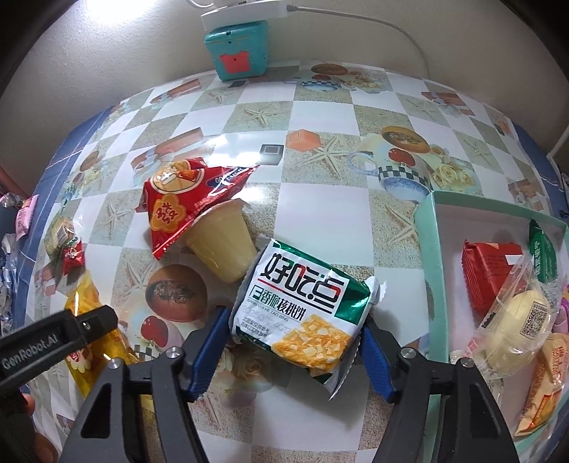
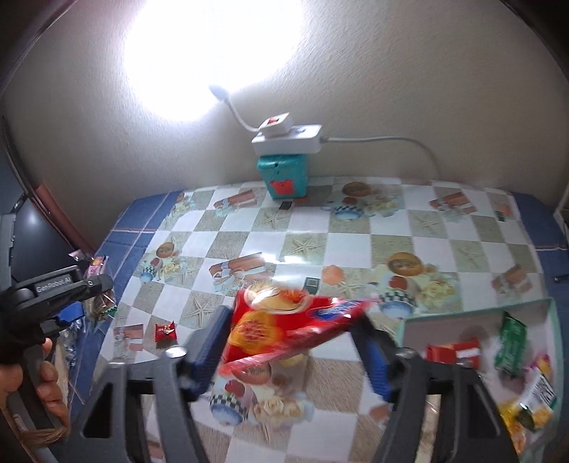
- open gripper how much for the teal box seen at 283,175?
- 3.2 inches
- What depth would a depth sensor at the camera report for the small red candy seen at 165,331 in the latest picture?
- 10.6 inches
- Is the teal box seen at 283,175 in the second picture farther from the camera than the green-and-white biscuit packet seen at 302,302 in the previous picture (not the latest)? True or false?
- true
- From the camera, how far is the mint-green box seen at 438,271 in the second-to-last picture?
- 4.0 inches
